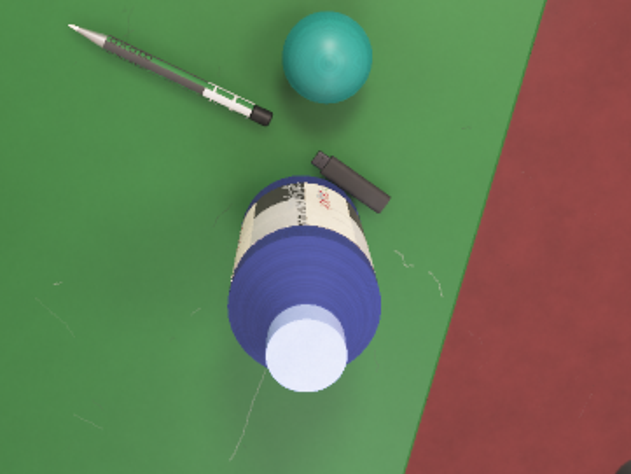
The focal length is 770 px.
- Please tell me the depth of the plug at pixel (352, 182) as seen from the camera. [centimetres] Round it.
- 40 centimeters.
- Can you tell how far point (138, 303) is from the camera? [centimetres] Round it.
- 42 centimeters.
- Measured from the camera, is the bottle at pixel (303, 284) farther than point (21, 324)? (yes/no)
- No.
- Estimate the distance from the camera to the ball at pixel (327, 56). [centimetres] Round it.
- 34 centimeters.
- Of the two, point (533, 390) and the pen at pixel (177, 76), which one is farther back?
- Point (533, 390).
